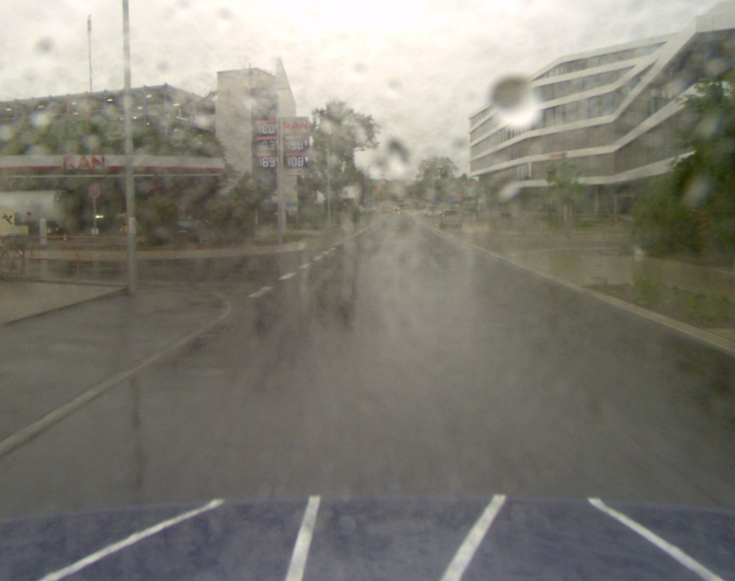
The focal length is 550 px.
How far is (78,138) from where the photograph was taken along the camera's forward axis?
4966 centimetres

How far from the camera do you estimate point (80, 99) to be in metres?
57.3

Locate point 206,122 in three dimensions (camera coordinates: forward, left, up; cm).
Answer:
(6026, 1909, 1964)

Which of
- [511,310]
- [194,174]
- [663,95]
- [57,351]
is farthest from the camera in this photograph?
[663,95]

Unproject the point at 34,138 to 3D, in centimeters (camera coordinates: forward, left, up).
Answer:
(5168, 3457, 1549)

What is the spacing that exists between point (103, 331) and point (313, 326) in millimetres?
3055

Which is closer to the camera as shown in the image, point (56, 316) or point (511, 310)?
point (56, 316)

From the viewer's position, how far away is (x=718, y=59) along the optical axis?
34.9m

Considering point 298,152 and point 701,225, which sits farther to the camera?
point 298,152

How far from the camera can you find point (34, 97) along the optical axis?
57.0m

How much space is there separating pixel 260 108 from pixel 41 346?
6499cm

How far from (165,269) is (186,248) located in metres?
1.58

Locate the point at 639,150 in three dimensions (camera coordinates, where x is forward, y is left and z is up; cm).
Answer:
(5925, -2821, 1496)

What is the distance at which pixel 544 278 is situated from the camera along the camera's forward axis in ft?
45.0

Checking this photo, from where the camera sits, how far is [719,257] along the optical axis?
16.5m

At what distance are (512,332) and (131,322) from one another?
18.4 feet

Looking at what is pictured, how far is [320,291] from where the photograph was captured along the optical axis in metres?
12.2

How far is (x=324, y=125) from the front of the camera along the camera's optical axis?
235ft

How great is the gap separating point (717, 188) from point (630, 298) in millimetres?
4356

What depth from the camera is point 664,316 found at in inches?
353

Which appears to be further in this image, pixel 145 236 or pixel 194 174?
pixel 194 174

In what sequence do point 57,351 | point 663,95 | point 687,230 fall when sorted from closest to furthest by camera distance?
point 57,351 → point 687,230 → point 663,95

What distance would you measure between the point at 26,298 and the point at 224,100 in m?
64.1
